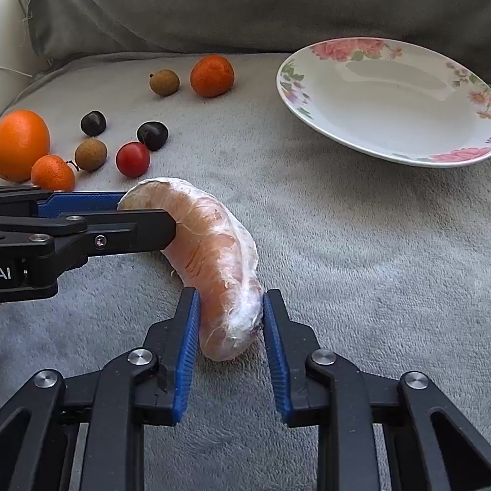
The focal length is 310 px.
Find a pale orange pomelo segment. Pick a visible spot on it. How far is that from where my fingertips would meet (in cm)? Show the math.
Where the fingertips would meet: pixel (229, 304), depth ≈ 12.9 cm
Pale orange pomelo segment: pixel (212, 251), depth ≈ 12.5 cm
Ahead = object depth − fingertip depth = 12.5 − 12.9 = -0.4 cm
Right of the fingertips ≈ -0.7 cm
Down from the fingertips ≈ -2.3 cm
Straight-line distance = √(ahead² + right² + down²) = √((-0.4)² + (-0.7)² + (-2.3)²) = 2.4 cm
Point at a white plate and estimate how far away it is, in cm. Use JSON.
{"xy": [395, 100], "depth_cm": 21.3}
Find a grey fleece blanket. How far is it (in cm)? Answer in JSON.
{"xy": [488, 277], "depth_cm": 11.6}
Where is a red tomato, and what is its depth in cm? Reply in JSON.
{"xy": [133, 155], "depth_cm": 20.8}
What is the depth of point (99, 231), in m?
0.115
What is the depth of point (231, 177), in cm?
19.8
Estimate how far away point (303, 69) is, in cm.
22.5
